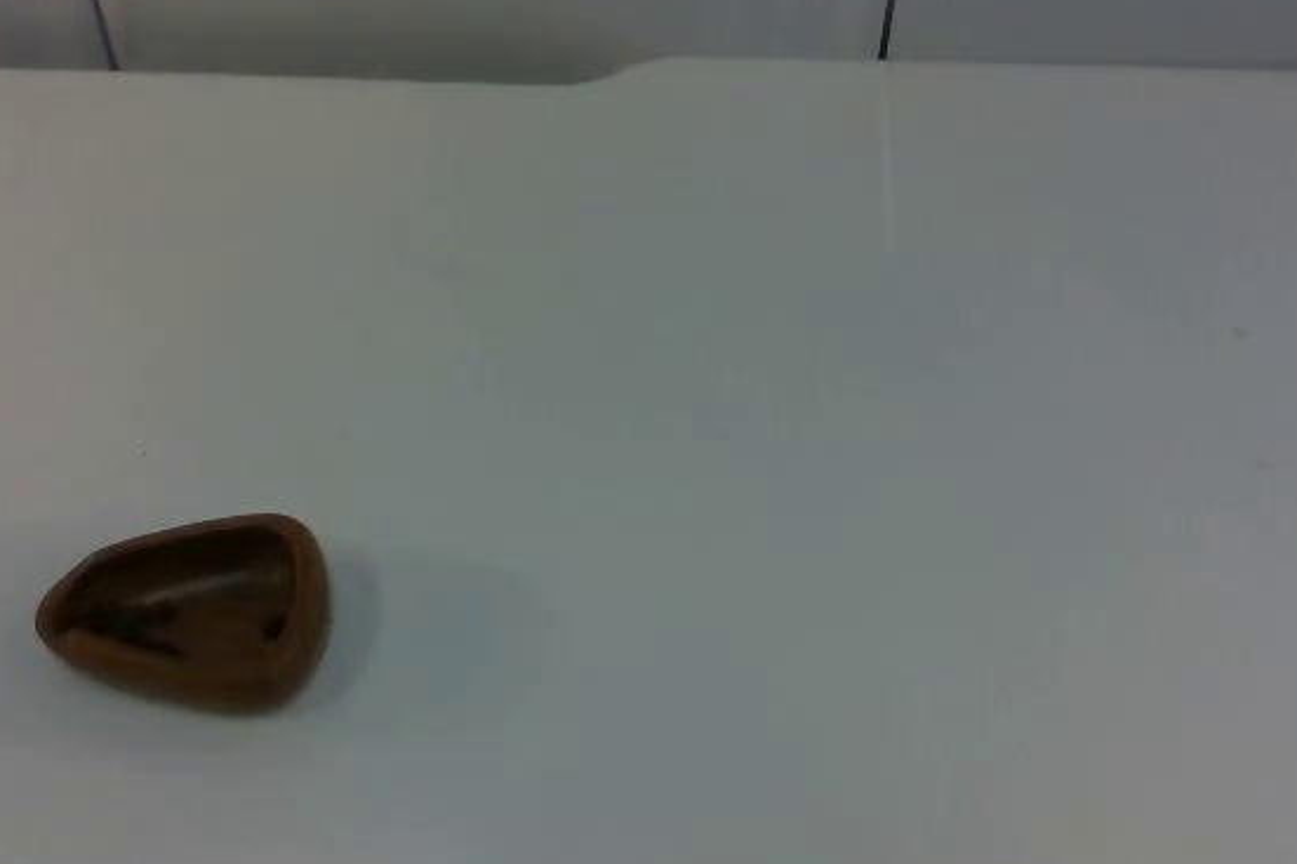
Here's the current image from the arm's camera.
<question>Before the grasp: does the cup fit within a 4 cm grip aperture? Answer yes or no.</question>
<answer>no</answer>
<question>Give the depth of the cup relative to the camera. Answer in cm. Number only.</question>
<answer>49.1</answer>
